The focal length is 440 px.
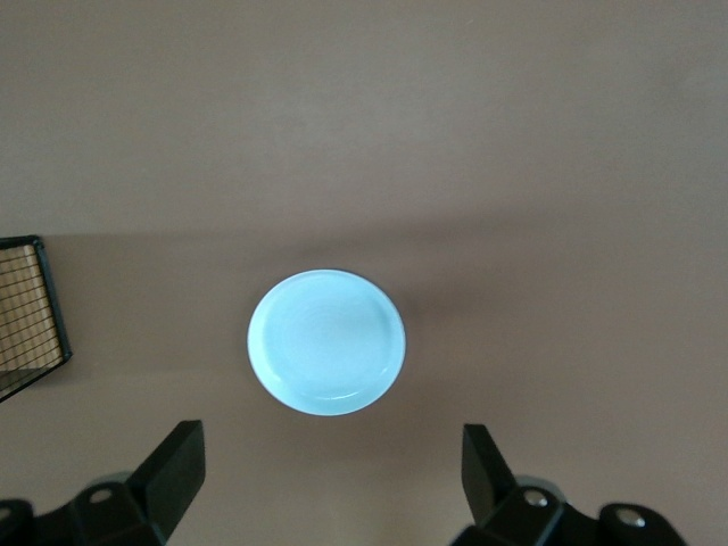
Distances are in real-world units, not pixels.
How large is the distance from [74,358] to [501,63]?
609 millimetres

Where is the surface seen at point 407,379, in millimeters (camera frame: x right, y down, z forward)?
(50, 129, 544)

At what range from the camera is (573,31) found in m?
0.455

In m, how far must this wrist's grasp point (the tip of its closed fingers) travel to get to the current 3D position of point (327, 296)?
0.361

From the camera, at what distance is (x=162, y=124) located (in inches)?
18.89

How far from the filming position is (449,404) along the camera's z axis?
550 millimetres

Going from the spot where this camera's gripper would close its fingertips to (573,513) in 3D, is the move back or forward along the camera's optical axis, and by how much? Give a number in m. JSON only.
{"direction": "back", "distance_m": 0.057}

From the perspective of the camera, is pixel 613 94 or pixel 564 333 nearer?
pixel 613 94

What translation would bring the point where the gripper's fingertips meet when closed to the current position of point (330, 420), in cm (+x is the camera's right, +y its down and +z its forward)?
(-3.5, 12.5, 39.3)

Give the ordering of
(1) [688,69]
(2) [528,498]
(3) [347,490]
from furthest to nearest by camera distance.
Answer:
1. (3) [347,490]
2. (1) [688,69]
3. (2) [528,498]

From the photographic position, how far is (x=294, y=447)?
566 mm

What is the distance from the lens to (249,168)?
490mm

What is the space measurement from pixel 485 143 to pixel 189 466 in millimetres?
441

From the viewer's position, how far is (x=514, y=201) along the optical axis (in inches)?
19.48

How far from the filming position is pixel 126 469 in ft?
1.891

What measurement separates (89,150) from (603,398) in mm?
676

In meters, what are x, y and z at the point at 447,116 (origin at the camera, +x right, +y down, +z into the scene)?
(0.087, -0.171, 0.475)

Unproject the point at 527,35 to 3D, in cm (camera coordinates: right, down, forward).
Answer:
(16.8, -25.0, 45.6)

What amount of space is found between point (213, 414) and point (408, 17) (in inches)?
20.31

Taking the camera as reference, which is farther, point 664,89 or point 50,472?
point 50,472

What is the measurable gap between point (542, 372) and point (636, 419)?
5.54 inches

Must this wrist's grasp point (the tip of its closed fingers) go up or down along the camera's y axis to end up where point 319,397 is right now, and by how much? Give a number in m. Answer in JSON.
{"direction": "down", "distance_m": 0.092}

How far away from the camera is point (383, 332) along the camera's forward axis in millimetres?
529

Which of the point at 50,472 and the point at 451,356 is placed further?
the point at 50,472

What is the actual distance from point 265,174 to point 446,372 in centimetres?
31.8

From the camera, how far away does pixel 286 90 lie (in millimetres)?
471

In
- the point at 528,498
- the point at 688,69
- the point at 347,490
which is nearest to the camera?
the point at 528,498
